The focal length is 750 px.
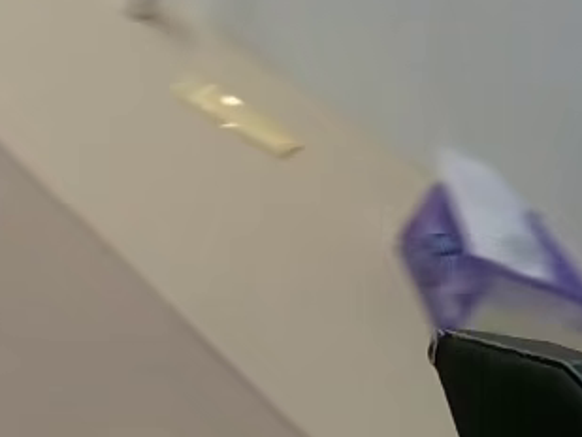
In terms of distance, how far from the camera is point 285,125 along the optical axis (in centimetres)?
75.5

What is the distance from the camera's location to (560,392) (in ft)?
0.262

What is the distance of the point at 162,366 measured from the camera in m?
0.384

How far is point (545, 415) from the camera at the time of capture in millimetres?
82

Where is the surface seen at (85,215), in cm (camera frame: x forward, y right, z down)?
(47.7, -13.3, -0.3)

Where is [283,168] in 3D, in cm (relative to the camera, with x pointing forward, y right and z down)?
(67.8, -0.8, -4.4)

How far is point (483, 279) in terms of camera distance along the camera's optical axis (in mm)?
517

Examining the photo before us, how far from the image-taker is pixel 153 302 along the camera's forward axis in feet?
1.420

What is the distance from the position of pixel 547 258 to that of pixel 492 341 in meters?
0.501

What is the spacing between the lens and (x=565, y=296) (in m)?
0.544

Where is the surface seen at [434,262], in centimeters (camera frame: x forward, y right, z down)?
(56.8, 10.2, 3.3)

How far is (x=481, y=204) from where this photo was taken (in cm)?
59.2

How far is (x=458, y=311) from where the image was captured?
52.2cm
